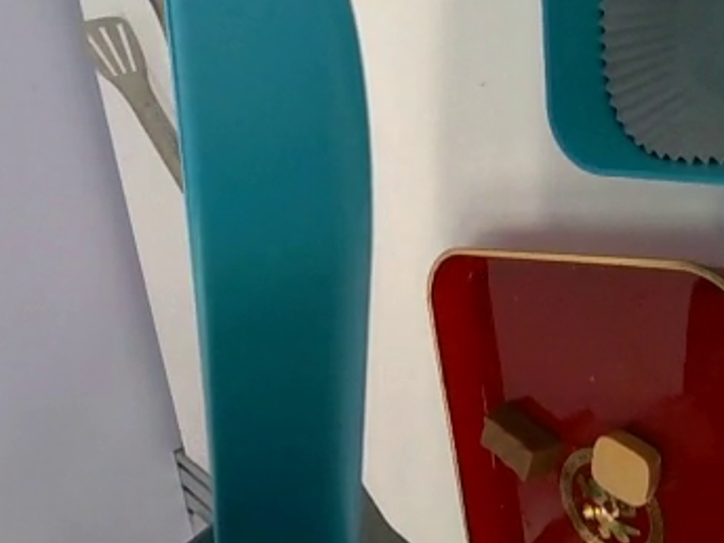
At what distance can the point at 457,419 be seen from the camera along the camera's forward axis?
409mm

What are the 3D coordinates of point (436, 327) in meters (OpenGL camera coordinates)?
(0.035, -0.027, -0.398)

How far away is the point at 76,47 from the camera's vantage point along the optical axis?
778 millimetres

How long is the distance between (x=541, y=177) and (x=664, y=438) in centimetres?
11.6

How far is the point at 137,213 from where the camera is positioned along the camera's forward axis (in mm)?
775

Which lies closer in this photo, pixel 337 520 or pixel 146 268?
pixel 337 520

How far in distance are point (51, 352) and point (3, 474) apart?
0.428 feet

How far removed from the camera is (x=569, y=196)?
1.109 feet

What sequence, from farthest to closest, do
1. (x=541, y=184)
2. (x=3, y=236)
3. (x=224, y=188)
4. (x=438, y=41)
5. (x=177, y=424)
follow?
(x=177, y=424) → (x=3, y=236) → (x=438, y=41) → (x=541, y=184) → (x=224, y=188)

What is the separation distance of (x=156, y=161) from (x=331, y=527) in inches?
26.02

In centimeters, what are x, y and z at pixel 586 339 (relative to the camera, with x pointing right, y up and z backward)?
(9.3, -2.9, -34.7)

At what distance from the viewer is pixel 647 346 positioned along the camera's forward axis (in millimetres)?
322

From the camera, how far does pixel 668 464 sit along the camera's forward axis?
327 millimetres

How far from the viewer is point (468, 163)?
38.1cm

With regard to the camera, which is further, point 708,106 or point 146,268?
point 146,268

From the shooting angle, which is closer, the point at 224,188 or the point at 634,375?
the point at 224,188

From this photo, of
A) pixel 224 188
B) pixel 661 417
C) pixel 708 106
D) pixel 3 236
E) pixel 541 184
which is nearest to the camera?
pixel 224 188

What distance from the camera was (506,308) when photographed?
1.256 feet

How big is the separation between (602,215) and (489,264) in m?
0.067

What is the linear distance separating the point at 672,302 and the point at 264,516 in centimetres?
27.0

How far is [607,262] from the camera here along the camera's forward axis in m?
0.306

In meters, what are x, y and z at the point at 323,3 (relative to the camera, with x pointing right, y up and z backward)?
(-0.003, 0.020, -0.063)

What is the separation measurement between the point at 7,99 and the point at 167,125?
19.6 cm
